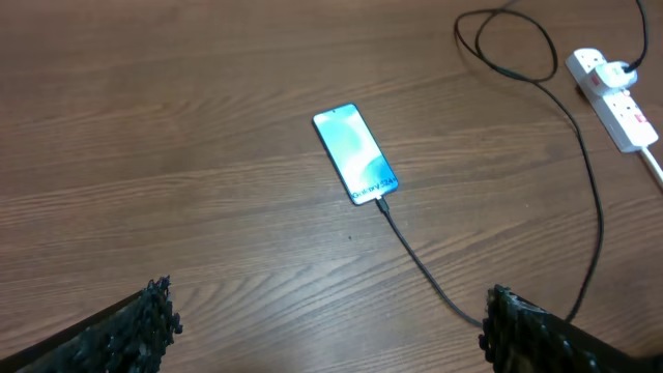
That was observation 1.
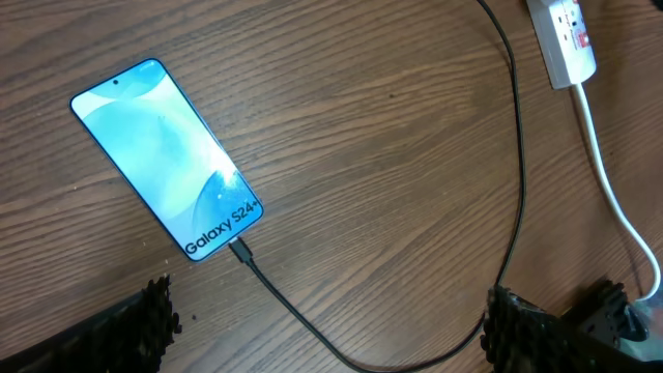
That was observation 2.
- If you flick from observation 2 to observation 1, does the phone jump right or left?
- right
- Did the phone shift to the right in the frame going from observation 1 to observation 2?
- no
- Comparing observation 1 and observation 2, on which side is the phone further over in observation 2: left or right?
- left
